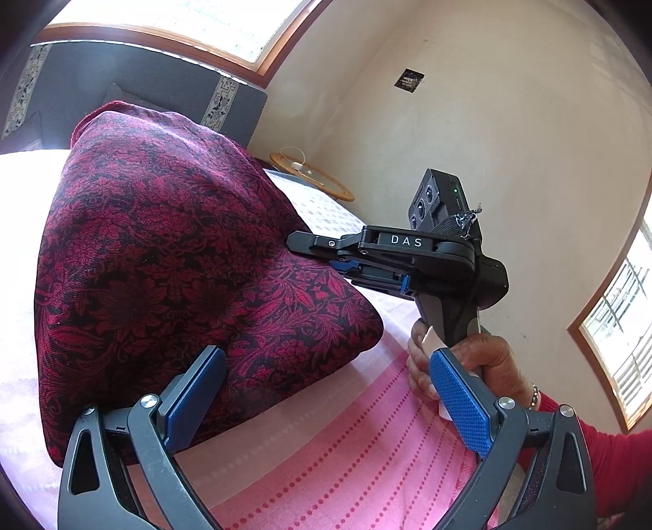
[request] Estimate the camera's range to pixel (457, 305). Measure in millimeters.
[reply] 185 millimeters
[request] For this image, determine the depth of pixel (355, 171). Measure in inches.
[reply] 63.0 inches
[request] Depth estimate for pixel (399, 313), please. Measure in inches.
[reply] 13.3 inches
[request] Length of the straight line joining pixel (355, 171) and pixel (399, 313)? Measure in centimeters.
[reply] 148.3 centimeters
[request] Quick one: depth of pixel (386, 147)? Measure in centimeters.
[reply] 146.1 centimeters
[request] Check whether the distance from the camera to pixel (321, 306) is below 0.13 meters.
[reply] nope
